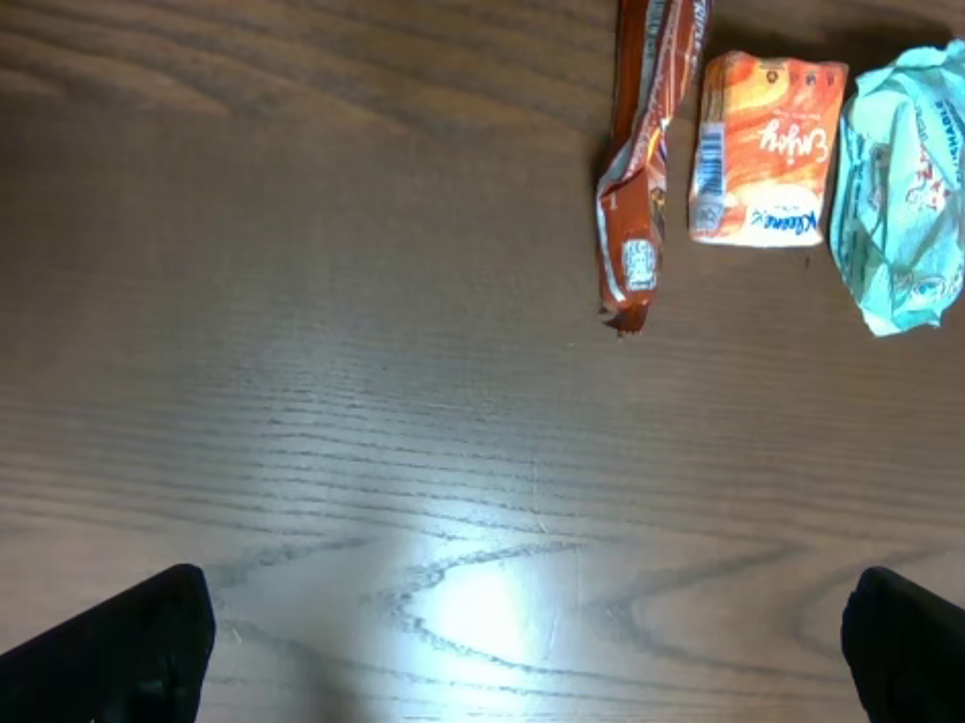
> If the packet at column 773, row 99 had to be moved to sit on the centre marker, should it go left or right?
Left.
> Is a right pan the correct fix for the packet at column 773, row 99 being off-centre?
Yes.
> If the image were mistakenly rotated a full 360 degrees, which side of centre would the long orange-brown snack wrapper at column 669, row 50 land on, left or right?
Right.
> Sorting detections by x descending, would the long orange-brown snack wrapper at column 669, row 50 come before or after an object sitting exactly at the image centre?
Before.
